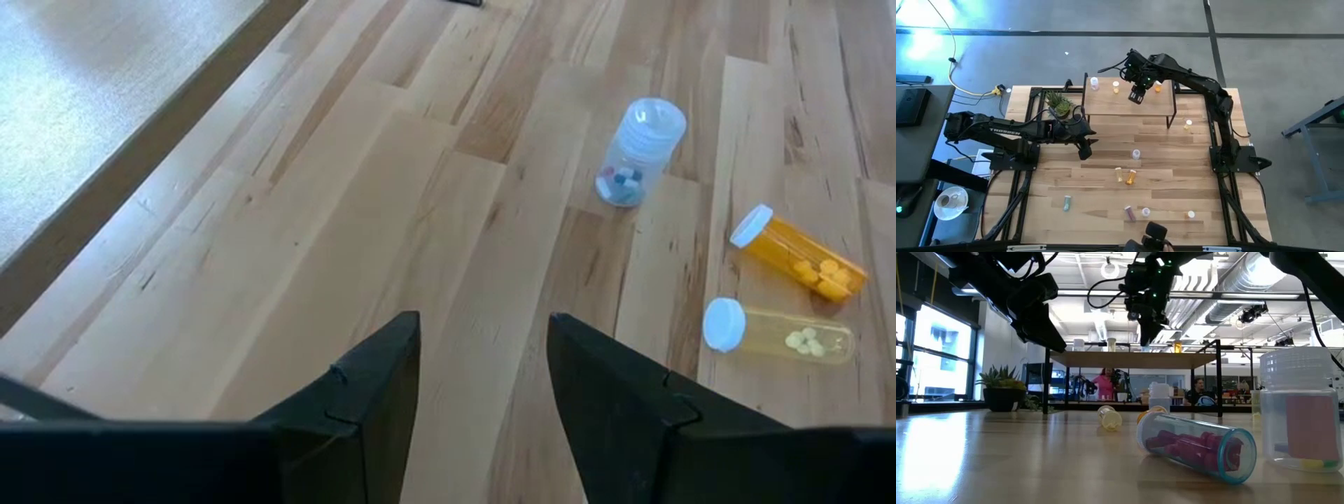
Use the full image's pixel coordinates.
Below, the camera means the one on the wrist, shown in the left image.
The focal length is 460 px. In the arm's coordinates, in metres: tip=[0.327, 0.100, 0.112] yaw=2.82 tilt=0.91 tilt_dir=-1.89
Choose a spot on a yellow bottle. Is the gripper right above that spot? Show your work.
Yellow bottle: at (784, 333)
Where the gripper would land: (472, 437)
Offset right in the picture ≈ 0.166 m
Offset up in the picture ≈ 0.050 m
Picture right, in the arm's axes = (cos(yaw), sin(yaw)) = (cos(2.82), sin(2.82)) = (-0.949, 0.316)
Picture up, in the arm's axes = (-sin(yaw), cos(yaw)) = (-0.316, -0.949)
Move = offset right × picture right + offset up × picture up = 0.166 × (-0.949, 0.316) + 0.050 × (-0.316, -0.949) = (-0.173, 0.005) m
Goal = tip + move = (0.327, 0.100) + (-0.173, 0.005) = (0.154, 0.105) m
Length of the move = √((-0.173)² + 0.005²) = 0.173 m
Lined up (within 0.02 m)? 0.173 ≥ 0.02, so no
